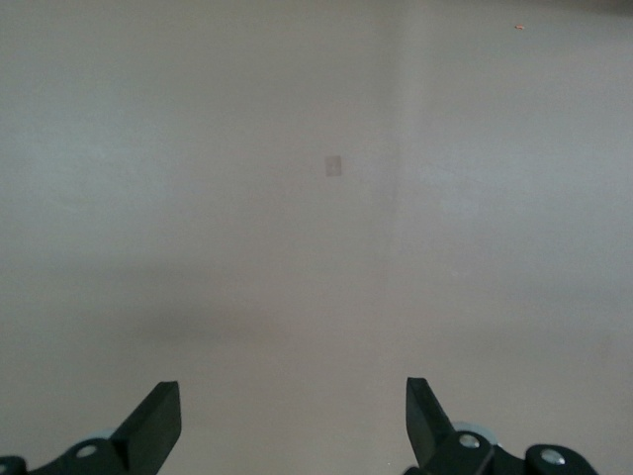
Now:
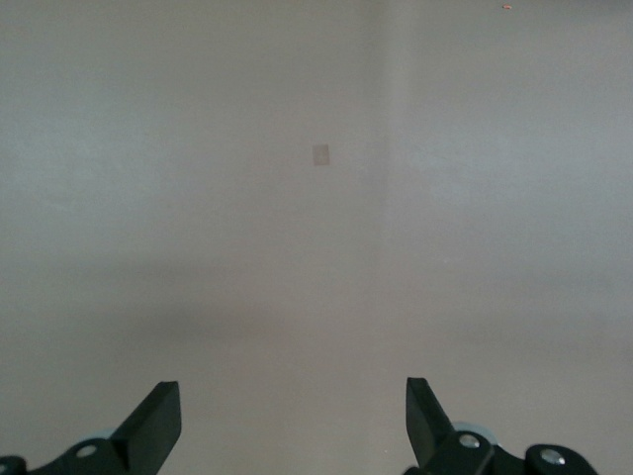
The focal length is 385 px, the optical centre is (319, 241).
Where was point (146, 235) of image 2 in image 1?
[157, 239]
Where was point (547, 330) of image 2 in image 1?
[552, 346]
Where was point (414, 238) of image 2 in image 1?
[423, 251]
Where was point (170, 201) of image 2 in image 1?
[182, 207]
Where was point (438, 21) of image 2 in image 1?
[452, 38]
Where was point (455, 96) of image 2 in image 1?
[467, 112]
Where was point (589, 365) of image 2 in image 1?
[594, 383]
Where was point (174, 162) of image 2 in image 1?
[187, 169]
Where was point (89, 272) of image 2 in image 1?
[98, 275]
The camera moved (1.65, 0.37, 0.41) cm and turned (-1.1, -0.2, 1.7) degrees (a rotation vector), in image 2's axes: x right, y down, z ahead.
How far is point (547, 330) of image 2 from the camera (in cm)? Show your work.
Same point in image 1: (552, 346)
Lens distortion: small
Without the rotation = (552, 346) rotated by (1.1, 0.2, -1.7) degrees = (556, 331)
Shift in x = 556 - 547 = 9 px, too small to triangulate
Depth ≈ 59.6 cm
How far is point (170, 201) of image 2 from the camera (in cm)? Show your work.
Same point in image 1: (182, 207)
Lens distortion: small
Without the rotation = (182, 207) rotated by (1.1, 0.2, -1.7) degrees = (182, 204)
Shift in x = 182 - 170 = 12 px
Pixels from centre = 182 - 319 = -137 px
Depth = (focal length · move right - pixels from centre · move ahead) / shift = (385 · 1.65 - (-137) · 0.41) / 12 = (635.25 - (-56.17)) / 12 = 691.42 / 12 = 57.6 cm
